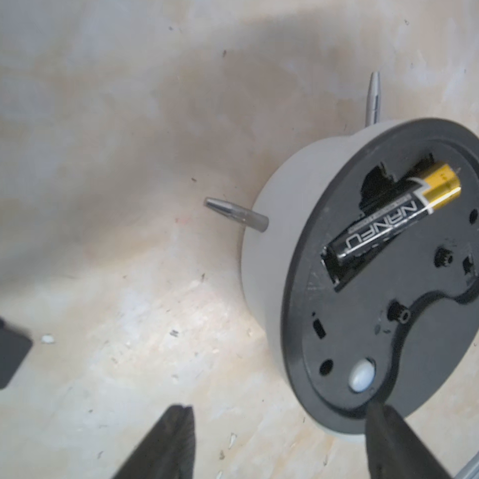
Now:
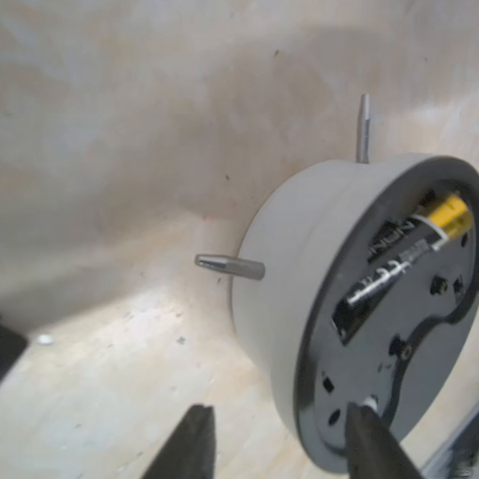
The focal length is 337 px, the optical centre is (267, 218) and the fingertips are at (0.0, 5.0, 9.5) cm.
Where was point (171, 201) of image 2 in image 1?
[142, 209]
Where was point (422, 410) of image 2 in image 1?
[434, 387]
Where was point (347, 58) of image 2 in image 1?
[307, 41]
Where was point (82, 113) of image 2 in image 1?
[44, 144]
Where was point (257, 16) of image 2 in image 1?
[196, 23]
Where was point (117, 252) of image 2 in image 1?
[98, 260]
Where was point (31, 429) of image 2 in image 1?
[49, 414]
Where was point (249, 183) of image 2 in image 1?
[217, 181]
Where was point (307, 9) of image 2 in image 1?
[251, 3]
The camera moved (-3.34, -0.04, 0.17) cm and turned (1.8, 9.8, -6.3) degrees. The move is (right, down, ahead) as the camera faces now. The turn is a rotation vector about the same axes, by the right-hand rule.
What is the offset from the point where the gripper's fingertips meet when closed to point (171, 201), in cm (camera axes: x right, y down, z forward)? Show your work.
Same point in image 1: (142, 209)
Lens distortion: small
Without the rotation = (142, 209) rotated by (-1.8, -9.8, 6.3) degrees = (73, 201)
Parallax in x = 73 - 171 = -98 px
Pixels from centre = 73 - 267 = -194 px
Depth = (focal length * move right - pixels from centre * move ahead) / parallax = (337 * (-3.34) - (-194) * 0.17) / (-98) = (-1125.58 - (-32.98)) / (-98) = -1092.6 / (-98) = 11.1 cm
Right of the camera = (x - centre x) * depth / focal length = (171 - 267) * 11.1 / 337 = -3.2 cm
Down from the camera = (y - centre y) * depth / focal length = (201 - 218) * 11.1 / 337 = -0.6 cm
Offset = (right, down, depth) - fingertips = (-3.2, -0.6, 11.1) - (0.0, 5.0, 9.5) = (-3.2, -5.6, 1.6) cm
Would the fingertips close on that exact spot? no
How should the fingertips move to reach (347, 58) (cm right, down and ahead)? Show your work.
Same point in image 1: (307, 41)
Lens distortion: small
Without the rotation = (307, 41) rotated by (-1.8, -9.8, 6.3) degrees = (267, 58)
Parallax in x = 267 - 347 = -80 px
Pixels from centre = 267 - 267 = 0 px
Depth = (focal length * move right - pixels from centre * move ahead) / parallax = (337 * (-3.34) - 0 * 0.17) / (-80) = (-1125.58 - 0) / (-80) = -1125.58 / (-80) = 14.1 cm
Right of the camera ~ 3.4 cm
Down from the camera ~ -6.3 cm
Offset = (right, down, depth) - fingertips = (3.4, -6.3, 14.1) - (0.0, 5.0, 9.5) = (3.4, -11.3, 4.6) cm
Would the fingertips close on that exact spot? no
